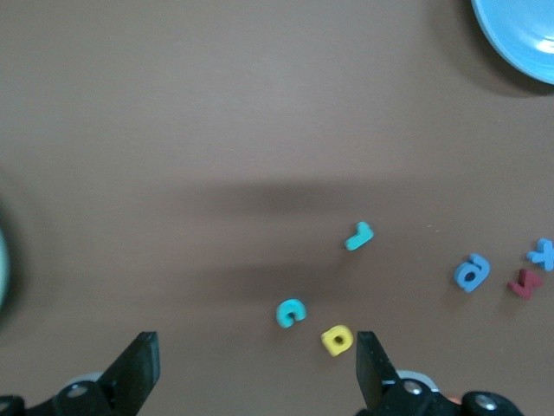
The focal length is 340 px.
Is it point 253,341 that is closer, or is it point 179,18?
point 179,18

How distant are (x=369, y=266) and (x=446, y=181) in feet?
0.343

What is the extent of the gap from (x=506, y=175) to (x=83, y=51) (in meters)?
0.383

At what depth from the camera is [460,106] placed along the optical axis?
0.291 metres

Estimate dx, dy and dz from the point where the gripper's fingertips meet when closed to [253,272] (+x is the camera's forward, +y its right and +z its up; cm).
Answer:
(15.1, -1.5, 0.5)

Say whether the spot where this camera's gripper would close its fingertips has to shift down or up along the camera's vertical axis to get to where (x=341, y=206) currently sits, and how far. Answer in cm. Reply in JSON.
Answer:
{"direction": "up", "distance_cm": 6.7}

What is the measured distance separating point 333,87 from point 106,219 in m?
0.232

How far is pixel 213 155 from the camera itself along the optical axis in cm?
29.3

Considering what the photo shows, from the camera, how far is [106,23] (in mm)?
270

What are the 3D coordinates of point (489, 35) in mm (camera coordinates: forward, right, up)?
(261, 165, 138)

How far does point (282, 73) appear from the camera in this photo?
281 millimetres

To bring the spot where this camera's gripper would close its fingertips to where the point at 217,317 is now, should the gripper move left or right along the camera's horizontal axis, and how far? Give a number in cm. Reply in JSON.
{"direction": "left", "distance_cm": 4.9}

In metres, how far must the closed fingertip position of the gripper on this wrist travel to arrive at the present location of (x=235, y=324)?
0.171

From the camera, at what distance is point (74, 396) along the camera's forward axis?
100mm

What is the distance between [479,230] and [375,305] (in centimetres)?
12.1

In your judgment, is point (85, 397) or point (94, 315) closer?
point (85, 397)

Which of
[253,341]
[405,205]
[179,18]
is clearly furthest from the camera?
[253,341]

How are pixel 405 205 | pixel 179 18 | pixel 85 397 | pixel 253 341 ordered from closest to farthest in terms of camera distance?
pixel 85 397
pixel 179 18
pixel 405 205
pixel 253 341

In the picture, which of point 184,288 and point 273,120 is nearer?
point 273,120

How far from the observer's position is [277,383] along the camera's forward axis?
0.339m

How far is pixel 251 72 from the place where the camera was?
0.920 feet

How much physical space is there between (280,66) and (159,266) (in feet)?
0.681

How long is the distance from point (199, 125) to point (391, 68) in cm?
17.0

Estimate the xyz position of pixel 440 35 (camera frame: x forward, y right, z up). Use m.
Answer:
(0.279, 0.135, 0.148)

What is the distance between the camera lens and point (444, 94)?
288 mm

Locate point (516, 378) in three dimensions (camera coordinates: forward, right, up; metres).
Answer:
(0.349, 0.248, -0.174)

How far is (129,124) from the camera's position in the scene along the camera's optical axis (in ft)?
0.935
